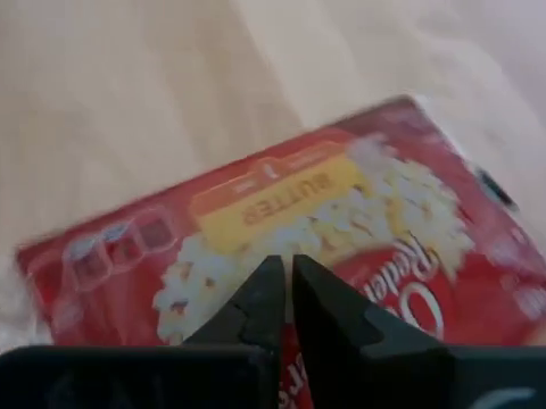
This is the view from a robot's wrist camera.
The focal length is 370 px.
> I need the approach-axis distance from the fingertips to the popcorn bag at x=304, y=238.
Still 0.008 metres.
